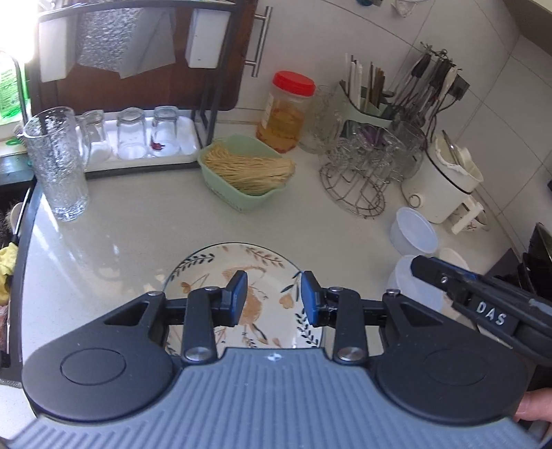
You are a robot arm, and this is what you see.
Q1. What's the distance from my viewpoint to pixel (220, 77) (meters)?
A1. Roughly 0.334 m.

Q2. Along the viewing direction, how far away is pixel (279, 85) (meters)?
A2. Roughly 0.479 m.

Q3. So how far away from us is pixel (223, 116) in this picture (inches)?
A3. Roughly 22.6 in.

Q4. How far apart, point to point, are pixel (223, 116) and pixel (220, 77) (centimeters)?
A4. Roughly 24.7 cm.

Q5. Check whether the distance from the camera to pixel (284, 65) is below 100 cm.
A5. Yes.

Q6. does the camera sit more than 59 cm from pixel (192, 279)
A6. No.

